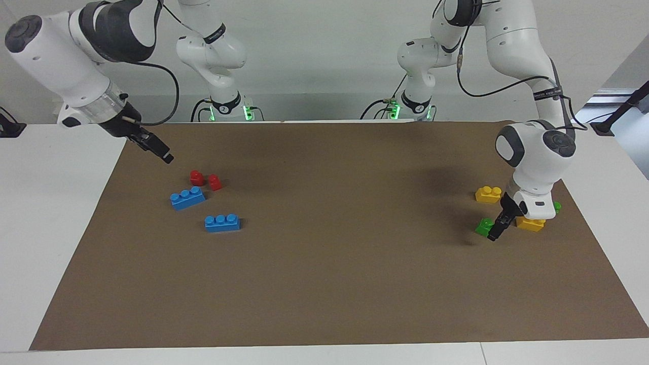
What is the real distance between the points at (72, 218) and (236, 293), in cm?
58.9
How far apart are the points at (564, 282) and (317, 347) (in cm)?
72.3
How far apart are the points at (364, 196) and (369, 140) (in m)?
0.26
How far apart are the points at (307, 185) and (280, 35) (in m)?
0.95
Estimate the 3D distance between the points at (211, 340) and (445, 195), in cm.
81.9
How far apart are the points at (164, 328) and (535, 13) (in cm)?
118.6
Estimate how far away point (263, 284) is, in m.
0.87
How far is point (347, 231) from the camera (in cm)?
96.9
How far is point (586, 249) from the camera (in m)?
0.95
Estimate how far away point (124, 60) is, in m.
0.57
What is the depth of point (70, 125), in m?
0.61
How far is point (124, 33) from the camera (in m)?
0.54
